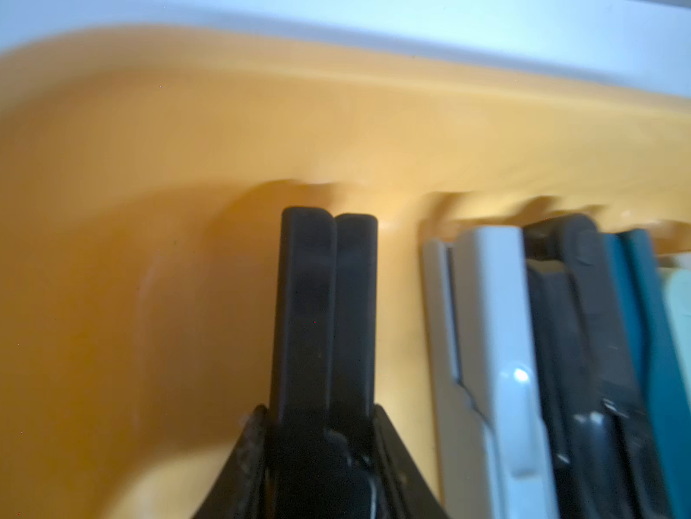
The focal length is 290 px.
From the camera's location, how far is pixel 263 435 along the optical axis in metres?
0.080

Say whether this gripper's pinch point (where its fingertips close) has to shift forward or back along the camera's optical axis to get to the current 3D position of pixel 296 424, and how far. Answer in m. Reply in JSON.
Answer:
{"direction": "back", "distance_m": 0.023}

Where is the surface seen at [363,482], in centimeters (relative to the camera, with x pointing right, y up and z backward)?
(0.4, -5.2, -7.5)

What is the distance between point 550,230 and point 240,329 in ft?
0.460

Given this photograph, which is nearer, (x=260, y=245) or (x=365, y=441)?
(x=365, y=441)

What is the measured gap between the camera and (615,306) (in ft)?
0.461

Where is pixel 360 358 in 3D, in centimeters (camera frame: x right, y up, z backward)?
(0.4, -2.5, -8.0)

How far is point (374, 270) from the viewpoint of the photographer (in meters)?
0.085

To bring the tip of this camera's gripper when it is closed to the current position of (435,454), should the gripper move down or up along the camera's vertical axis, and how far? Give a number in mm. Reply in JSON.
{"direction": "down", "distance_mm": 31}

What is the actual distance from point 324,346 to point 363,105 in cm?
5.8

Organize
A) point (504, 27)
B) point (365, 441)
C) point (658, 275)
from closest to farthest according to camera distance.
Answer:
point (365, 441)
point (658, 275)
point (504, 27)

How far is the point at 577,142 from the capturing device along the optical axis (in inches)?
4.09

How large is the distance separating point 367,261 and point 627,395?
13.5 cm

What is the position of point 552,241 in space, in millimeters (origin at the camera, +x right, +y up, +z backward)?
(91, 8, -139)

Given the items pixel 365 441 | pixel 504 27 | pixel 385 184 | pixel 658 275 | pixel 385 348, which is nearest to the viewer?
pixel 365 441

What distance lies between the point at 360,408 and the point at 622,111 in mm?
109

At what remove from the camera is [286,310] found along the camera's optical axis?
7.8cm

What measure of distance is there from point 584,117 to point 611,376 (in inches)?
4.12

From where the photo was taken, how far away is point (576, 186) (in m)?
0.143

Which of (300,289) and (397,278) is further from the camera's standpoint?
(397,278)

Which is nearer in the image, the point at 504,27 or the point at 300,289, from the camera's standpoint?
the point at 300,289

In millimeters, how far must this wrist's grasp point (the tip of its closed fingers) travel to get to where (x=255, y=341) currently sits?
33

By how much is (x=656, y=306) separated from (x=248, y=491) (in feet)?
0.619

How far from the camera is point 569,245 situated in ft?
0.448

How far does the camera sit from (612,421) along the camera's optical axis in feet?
0.443

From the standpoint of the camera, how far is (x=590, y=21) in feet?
0.709

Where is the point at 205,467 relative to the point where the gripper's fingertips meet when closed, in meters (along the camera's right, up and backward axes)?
(-0.040, -0.020, -0.004)
